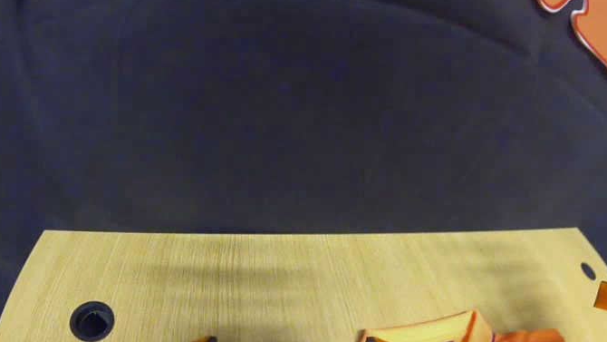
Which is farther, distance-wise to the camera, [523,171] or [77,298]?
[523,171]

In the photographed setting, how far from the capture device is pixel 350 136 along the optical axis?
288mm

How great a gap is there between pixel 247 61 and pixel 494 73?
0.781 ft

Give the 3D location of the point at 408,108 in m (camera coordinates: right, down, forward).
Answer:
(0.102, -0.073, 0.269)

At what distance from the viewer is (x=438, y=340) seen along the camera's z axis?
0.243 m

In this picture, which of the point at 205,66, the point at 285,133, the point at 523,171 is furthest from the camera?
the point at 523,171

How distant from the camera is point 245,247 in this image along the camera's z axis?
359 mm

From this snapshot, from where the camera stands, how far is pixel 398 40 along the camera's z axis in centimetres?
22.0

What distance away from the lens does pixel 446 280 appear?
1.099 feet

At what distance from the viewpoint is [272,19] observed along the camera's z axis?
7.96 inches

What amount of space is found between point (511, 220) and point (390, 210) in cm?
26.8

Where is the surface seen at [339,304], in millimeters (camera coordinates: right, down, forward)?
(42, 168, 292)

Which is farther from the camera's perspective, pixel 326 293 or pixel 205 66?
pixel 326 293

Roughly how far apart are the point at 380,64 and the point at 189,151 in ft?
0.672

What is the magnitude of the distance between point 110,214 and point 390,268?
0.389 meters

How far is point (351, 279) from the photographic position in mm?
327

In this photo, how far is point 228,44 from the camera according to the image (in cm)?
21.4

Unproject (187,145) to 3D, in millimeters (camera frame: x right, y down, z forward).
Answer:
(-116, -33, 276)

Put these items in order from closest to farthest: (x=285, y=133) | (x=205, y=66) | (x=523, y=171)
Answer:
(x=205, y=66) → (x=285, y=133) → (x=523, y=171)

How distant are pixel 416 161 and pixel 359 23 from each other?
186mm

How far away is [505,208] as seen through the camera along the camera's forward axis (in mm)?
394

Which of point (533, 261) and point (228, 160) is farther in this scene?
point (533, 261)

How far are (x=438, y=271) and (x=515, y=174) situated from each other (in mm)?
199
